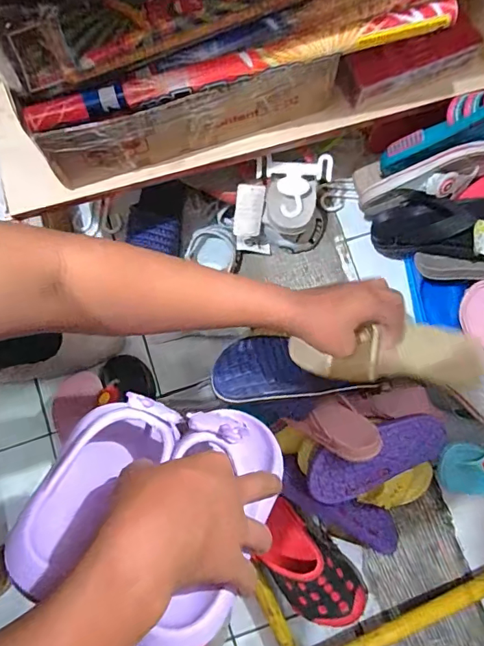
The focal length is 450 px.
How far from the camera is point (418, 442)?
1.998ft

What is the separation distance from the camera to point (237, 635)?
27.24 inches

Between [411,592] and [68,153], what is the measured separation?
0.776 m

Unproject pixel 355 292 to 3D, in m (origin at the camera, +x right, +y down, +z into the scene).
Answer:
(0.125, -0.033, 0.479)

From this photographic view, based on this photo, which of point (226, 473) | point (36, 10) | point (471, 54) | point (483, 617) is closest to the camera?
point (226, 473)

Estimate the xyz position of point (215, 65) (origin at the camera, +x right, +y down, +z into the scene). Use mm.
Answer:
(-27, -266, 465)

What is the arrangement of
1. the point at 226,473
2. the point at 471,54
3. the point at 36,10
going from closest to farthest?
the point at 226,473 < the point at 36,10 < the point at 471,54

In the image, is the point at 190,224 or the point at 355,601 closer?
the point at 355,601

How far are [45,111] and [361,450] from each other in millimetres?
526

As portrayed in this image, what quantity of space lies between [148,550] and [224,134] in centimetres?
50.0

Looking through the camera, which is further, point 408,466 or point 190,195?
point 190,195

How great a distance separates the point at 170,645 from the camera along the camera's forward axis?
29.4cm

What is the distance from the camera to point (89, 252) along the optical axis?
14.01 inches

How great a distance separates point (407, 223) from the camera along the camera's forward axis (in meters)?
0.692

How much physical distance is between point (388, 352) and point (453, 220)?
213 mm

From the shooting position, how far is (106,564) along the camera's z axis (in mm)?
231

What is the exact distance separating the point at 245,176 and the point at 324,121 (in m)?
0.149

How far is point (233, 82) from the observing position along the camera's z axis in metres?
0.478

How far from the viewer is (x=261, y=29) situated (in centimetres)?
48.4

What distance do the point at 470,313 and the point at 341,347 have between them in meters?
0.280

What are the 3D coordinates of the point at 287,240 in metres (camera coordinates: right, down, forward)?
(0.078, -0.139, 0.750)

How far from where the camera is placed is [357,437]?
1.850 feet

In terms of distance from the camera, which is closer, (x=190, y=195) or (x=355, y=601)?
(x=355, y=601)
